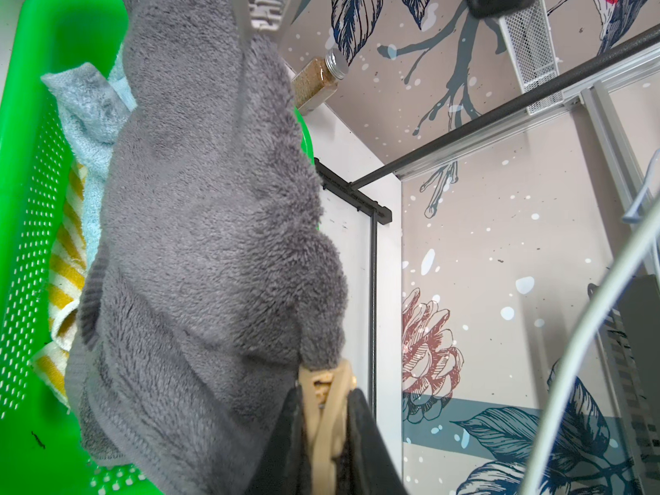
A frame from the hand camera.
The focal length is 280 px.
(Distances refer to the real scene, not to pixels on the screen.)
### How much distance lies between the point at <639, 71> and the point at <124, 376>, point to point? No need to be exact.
about 33 in

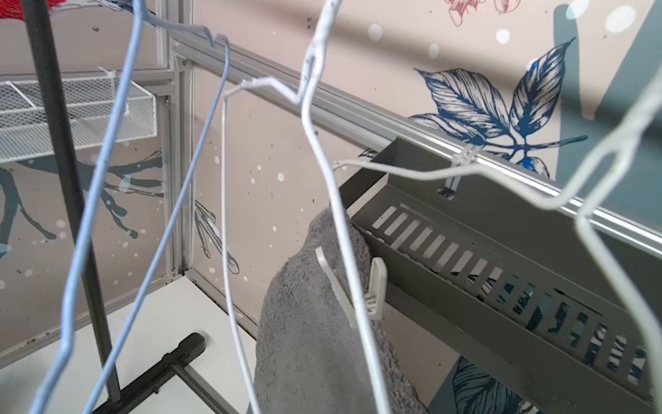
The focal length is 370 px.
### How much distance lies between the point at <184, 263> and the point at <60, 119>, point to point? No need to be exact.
about 21 in

